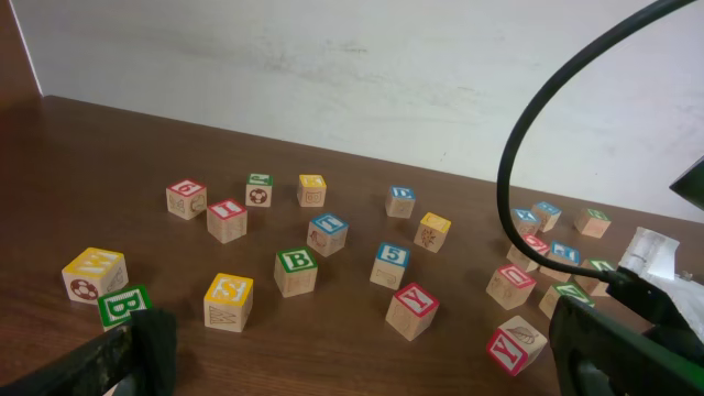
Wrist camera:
what is distance of pixel (451, 102) to the camera
Answer: approximately 57.2 centimeters
Find the depth of pixel (343, 259).
Answer: approximately 38.2 centimeters
how far is it pixel (358, 344) to pixel (122, 35)
Answer: approximately 58.8 centimeters
Need depth of pixel (600, 328) from the camera.
Answer: approximately 6.9 centimeters
What distance separates pixel (442, 349) from the camera?
Answer: approximately 30.4 centimeters
Depth comparison between pixel (122, 35) and pixel (53, 251): which is farther?
Answer: pixel (122, 35)
